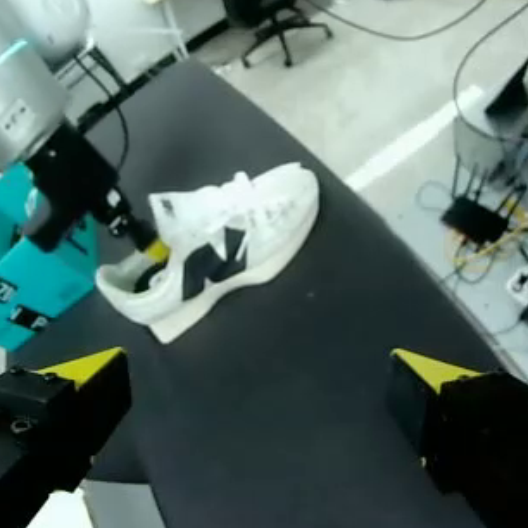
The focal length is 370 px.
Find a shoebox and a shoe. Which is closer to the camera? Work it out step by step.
Shoebox: at (14, 285), depth ≈ 49.0 cm
Shoe: at (233, 233), depth ≈ 39.3 cm
Compare the depths: 39.3 < 49.0
Closer: shoe
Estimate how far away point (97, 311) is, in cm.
53.2
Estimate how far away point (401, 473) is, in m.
0.246
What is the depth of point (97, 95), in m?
2.998
